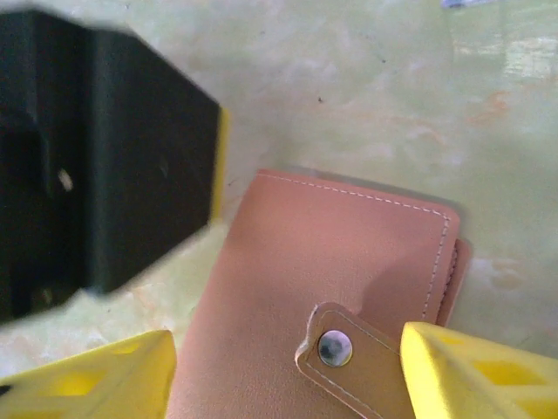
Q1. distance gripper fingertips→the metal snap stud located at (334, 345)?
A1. 15 mm.

